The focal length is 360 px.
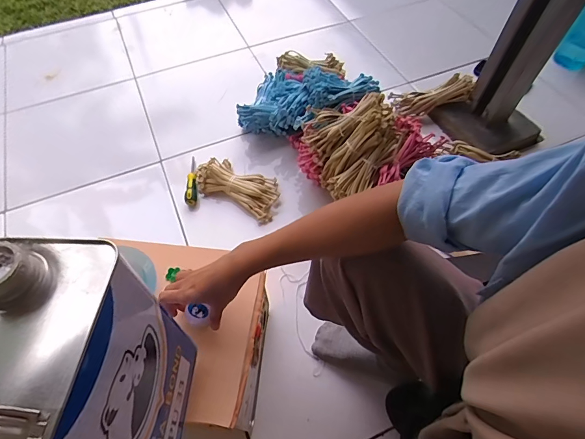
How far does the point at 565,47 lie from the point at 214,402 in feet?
4.191

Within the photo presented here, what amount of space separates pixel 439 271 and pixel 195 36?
4.421 ft

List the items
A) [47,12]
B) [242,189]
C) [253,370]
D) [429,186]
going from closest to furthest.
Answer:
1. [429,186]
2. [253,370]
3. [242,189]
4. [47,12]

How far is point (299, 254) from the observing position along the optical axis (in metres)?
0.411

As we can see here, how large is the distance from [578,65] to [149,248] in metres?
1.266

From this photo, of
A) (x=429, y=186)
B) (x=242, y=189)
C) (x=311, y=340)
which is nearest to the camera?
(x=429, y=186)

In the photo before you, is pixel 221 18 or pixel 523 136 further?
pixel 221 18

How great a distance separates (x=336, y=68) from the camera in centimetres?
106.0

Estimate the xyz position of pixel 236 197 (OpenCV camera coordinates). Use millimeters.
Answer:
(-135, -54, 876)

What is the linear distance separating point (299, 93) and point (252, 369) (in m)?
0.636

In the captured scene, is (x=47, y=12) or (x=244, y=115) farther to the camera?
(x=47, y=12)

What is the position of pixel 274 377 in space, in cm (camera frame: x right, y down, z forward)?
(-3.4, 29.9, 68.6)

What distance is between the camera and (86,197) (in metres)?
0.971

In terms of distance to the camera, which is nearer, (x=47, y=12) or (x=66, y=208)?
(x=66, y=208)

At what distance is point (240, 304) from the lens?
1.697ft

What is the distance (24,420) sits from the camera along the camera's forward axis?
202mm

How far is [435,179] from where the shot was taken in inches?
12.66

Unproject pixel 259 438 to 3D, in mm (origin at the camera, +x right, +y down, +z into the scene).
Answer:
(-59, 384, 636)

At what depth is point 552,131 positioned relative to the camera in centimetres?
100.5

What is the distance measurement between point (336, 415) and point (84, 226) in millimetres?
810

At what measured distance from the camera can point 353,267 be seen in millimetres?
412

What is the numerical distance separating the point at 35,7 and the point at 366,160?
189.1 cm

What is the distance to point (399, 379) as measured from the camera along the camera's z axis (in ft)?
2.200
